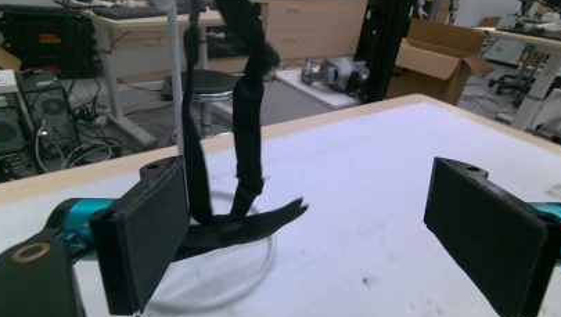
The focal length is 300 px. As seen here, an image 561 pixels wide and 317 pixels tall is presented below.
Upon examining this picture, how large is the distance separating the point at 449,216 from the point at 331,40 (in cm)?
367.2

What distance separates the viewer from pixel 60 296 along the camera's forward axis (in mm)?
47

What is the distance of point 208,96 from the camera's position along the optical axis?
124.0 centimetres

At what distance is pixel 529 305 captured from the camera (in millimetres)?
63

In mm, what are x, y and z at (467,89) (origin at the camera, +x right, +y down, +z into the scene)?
(2117, -786, 3404)

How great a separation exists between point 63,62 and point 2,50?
339mm

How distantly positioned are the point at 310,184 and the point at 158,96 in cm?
217.8

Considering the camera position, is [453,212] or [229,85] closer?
[453,212]

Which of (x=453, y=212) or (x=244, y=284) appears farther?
(x=244, y=284)

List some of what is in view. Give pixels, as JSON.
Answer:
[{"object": "strap", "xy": [251, 116]}]

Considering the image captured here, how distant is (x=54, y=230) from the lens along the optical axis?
70 millimetres

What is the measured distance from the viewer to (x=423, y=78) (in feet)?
6.67

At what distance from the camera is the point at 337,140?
1.565ft

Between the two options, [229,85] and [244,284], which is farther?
[229,85]

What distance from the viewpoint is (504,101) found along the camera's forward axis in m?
3.13

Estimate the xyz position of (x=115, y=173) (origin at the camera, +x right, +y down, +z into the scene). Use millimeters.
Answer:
(-199, 18, 359)

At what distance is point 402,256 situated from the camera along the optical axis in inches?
11.18

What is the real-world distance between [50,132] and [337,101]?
1.89 m
